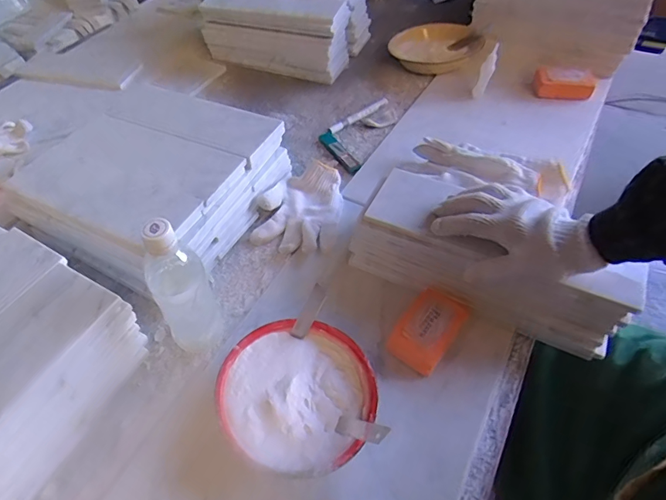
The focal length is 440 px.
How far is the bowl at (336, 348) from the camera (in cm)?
48.0
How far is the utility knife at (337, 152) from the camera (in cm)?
79.0
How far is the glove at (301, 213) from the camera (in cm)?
69.0
